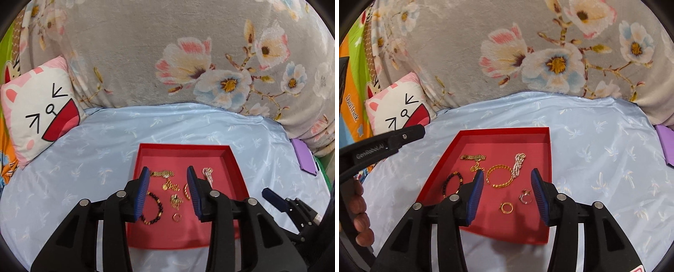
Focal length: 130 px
**Question:** What's the depth to the point at x=228, y=185?
**Answer:** 286 mm

**Question:** Tell me: the point at x=105, y=101 or the point at x=233, y=37, which is nearer the camera?
**Answer:** The point at x=233, y=37

**Question:** Tell which is farther away: the point at x=205, y=224 or the point at x=158, y=183.
**Answer:** The point at x=158, y=183

**Question:** What's the distance to the point at x=272, y=132 from the camera position?
**Answer:** 454 mm

**Question:** What distance separates the point at x=227, y=121 from the camera?
**Answer:** 452 mm

